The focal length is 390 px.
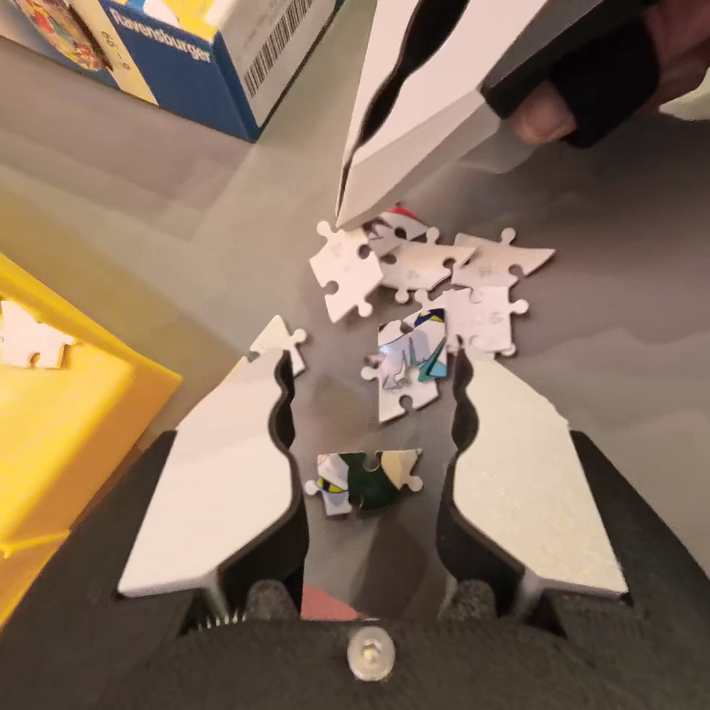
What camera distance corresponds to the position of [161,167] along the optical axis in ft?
0.65

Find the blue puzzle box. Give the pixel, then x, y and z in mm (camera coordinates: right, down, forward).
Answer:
(136, 17), at (-80, -123, 158)

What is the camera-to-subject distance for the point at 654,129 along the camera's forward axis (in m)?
0.18

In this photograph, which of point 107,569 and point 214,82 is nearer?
point 107,569

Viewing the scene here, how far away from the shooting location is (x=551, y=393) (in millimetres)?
152

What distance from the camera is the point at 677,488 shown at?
138 millimetres

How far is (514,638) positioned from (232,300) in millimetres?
160

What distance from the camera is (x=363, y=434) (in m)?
0.15

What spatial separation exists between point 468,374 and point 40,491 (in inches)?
4.93

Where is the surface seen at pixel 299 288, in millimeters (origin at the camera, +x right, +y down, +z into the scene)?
(-23, -28, 175)

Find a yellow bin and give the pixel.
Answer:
(9, 445)

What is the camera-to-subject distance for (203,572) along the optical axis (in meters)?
0.06

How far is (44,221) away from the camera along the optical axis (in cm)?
19.5

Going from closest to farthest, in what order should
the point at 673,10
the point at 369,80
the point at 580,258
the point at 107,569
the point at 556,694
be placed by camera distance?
the point at 556,694 → the point at 107,569 → the point at 673,10 → the point at 369,80 → the point at 580,258

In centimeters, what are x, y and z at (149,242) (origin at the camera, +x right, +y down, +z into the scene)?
(-9.3, -5.0, 18.7)

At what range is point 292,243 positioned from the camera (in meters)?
0.18

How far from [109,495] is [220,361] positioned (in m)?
0.10

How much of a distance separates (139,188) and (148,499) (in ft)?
0.56
